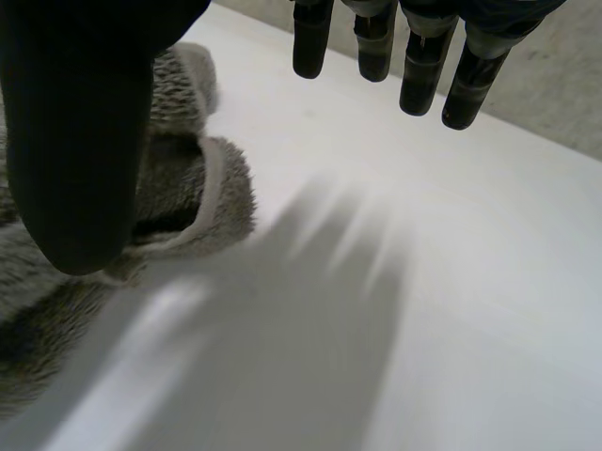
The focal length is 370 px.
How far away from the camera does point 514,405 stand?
191 millimetres

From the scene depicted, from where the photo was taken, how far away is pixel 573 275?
29.4 cm

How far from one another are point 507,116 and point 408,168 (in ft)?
1.321

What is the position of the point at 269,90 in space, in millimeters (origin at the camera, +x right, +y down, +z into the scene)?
(-32, -151, 423)

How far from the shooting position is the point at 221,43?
20.54 inches

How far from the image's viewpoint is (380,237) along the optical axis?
0.849ft

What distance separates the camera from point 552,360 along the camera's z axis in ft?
0.713

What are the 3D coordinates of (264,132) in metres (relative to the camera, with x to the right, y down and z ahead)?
(-0.030, -0.081, 0.336)

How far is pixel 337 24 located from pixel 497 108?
319 mm

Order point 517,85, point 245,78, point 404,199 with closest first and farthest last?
point 404,199
point 245,78
point 517,85

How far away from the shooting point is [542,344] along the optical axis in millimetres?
225

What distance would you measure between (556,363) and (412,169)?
0.197 metres

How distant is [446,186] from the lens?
34.5 centimetres

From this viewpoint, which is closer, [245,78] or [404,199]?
[404,199]

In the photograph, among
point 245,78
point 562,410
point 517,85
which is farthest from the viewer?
point 517,85

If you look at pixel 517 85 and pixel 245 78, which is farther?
pixel 517 85

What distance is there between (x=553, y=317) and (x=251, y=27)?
2.053ft

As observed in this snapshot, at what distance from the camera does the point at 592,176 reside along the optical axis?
52.8 cm

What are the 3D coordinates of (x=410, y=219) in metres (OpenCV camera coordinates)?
(0.087, -0.002, 0.285)

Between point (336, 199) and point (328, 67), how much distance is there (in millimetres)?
378

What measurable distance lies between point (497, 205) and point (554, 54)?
0.392 m

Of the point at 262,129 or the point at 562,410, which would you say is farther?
the point at 262,129

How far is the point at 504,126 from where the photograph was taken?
59.6cm
